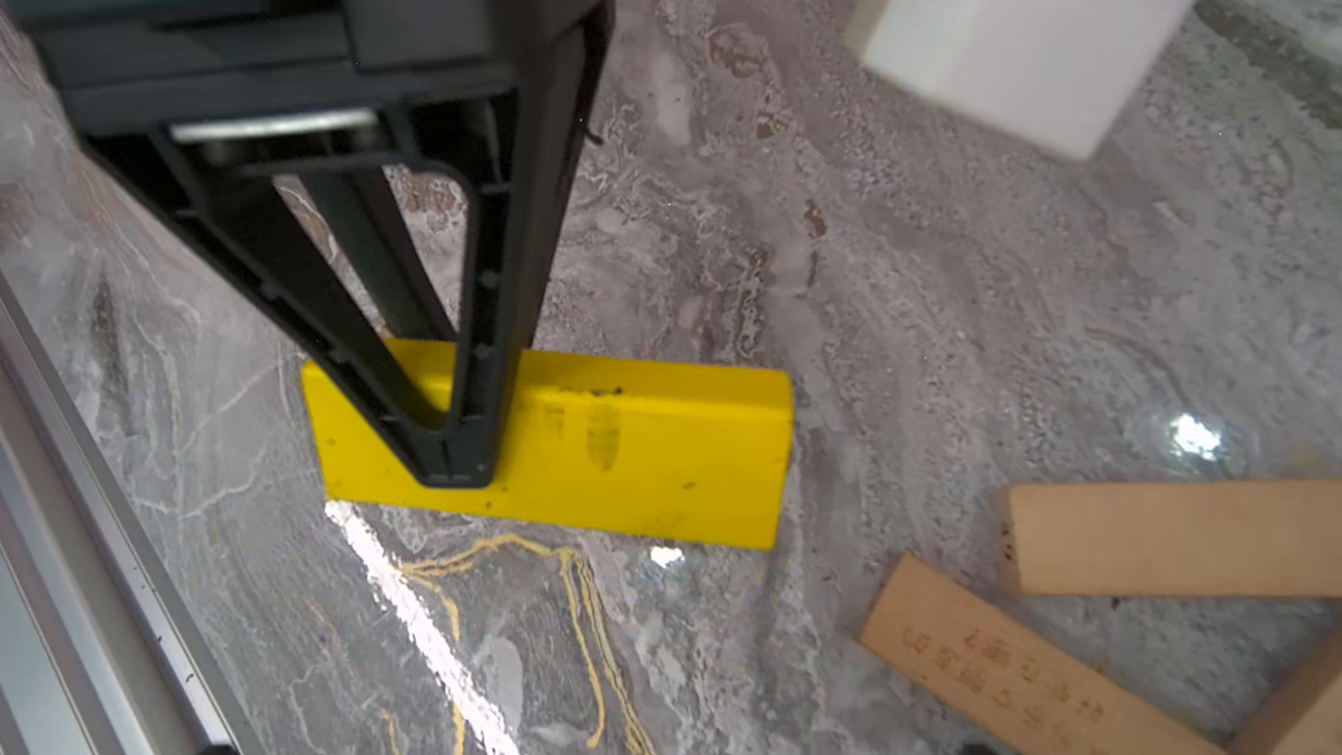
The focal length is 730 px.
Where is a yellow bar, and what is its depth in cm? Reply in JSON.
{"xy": [639, 447], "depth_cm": 13.1}
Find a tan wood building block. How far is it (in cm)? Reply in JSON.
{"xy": [1083, 728], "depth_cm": 16.6}
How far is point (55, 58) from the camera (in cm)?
8.9
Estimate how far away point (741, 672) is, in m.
0.20
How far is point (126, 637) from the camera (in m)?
0.25
